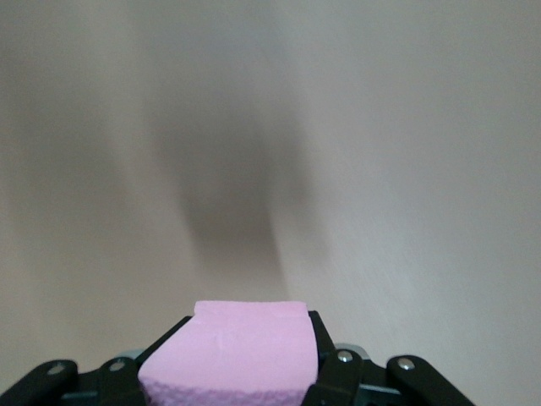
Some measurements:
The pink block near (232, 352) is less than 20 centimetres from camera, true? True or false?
True
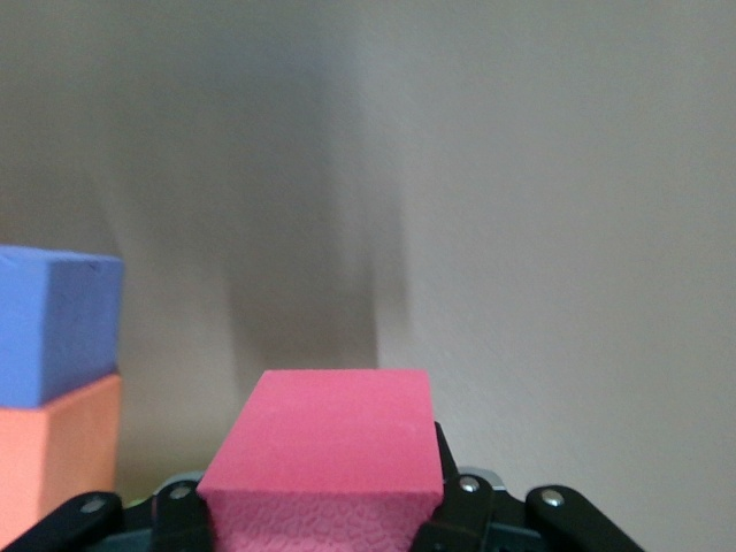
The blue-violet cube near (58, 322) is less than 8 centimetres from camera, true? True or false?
False
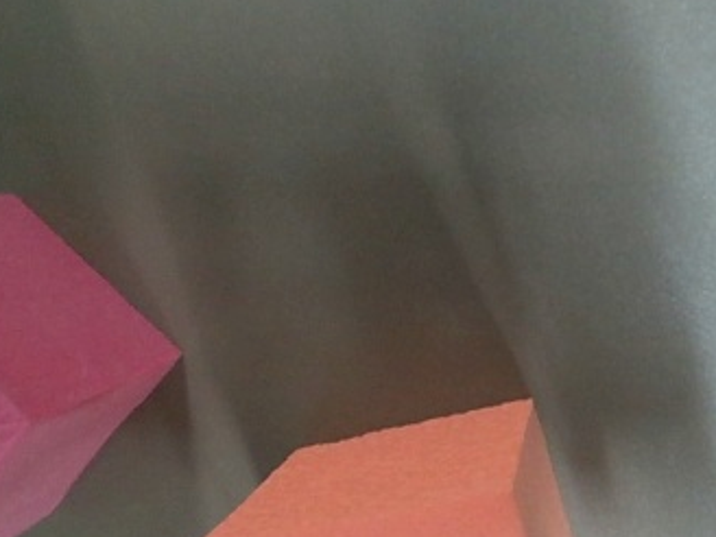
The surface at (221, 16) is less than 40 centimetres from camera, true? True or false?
True
